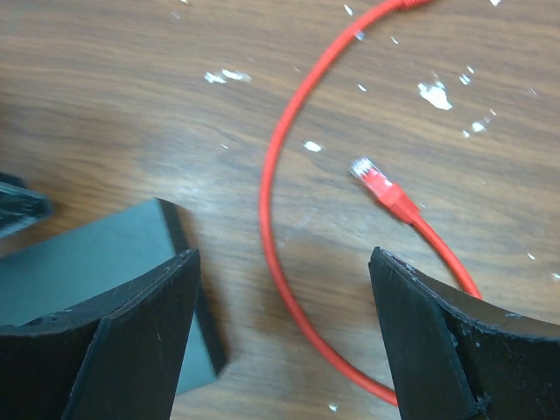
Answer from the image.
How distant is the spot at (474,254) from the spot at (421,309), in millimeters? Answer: Around 121 mm.
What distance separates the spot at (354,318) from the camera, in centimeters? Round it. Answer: Around 19 cm.
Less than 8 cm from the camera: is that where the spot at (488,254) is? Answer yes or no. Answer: No.
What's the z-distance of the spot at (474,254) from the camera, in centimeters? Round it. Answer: Around 19 cm.
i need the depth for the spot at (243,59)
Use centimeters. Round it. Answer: Around 21 cm.
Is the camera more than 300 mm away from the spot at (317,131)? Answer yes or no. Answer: No.
